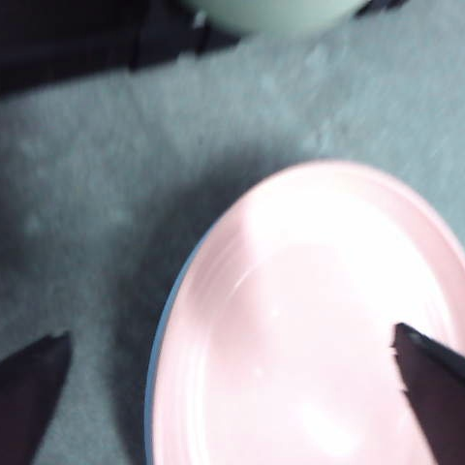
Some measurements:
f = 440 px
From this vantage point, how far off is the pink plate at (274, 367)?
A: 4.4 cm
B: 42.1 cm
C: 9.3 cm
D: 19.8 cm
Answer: D
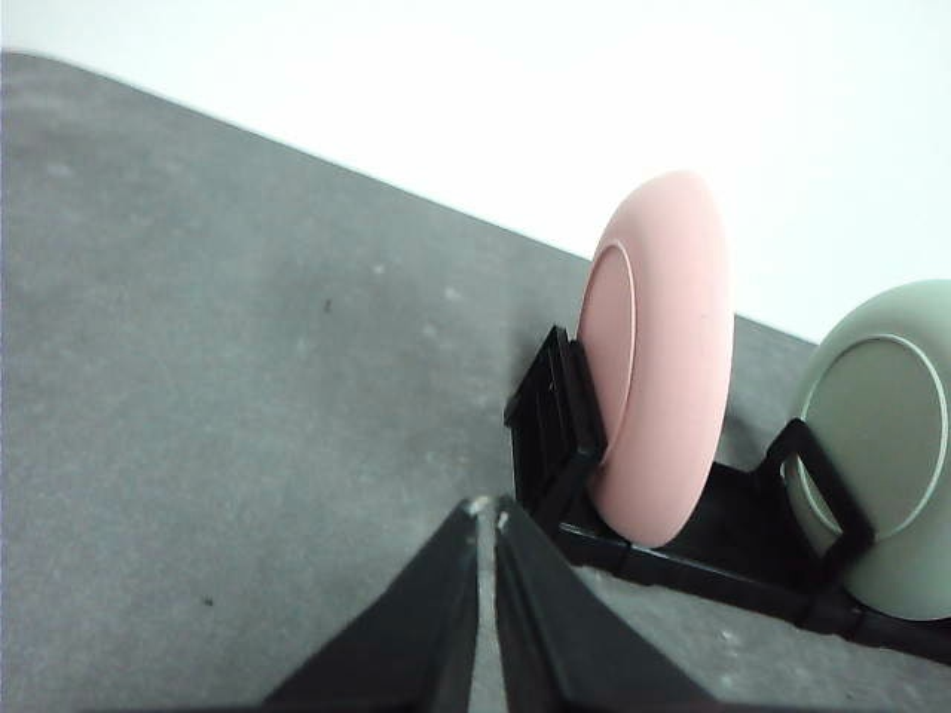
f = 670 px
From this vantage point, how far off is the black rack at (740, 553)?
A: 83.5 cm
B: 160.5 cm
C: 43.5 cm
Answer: C
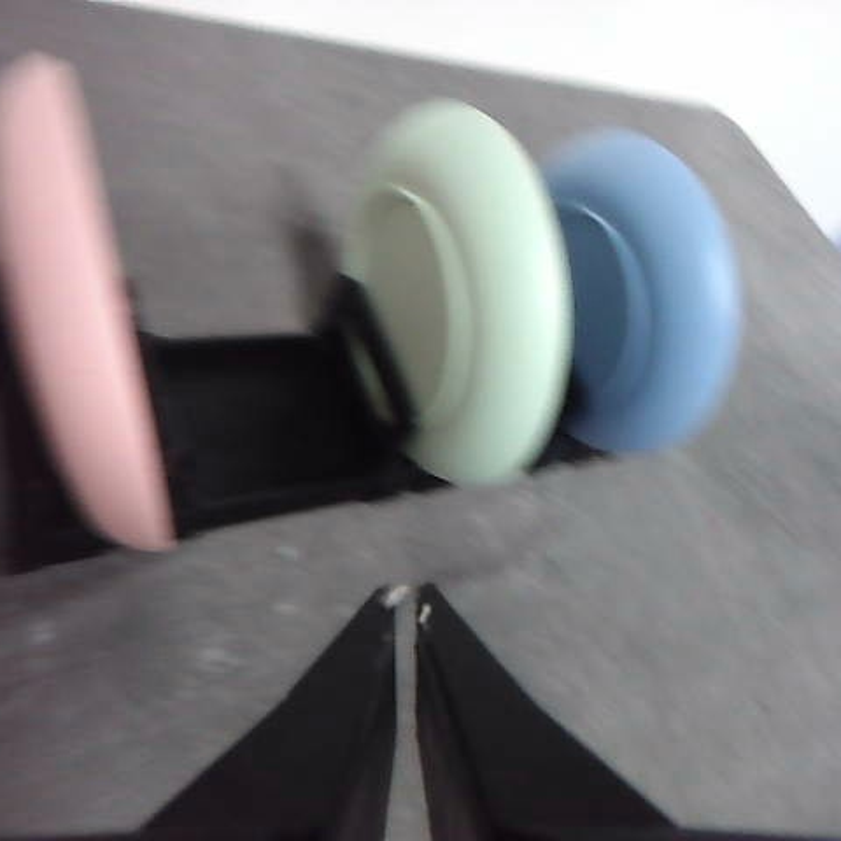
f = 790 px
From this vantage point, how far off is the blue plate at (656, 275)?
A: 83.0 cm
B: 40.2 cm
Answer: B
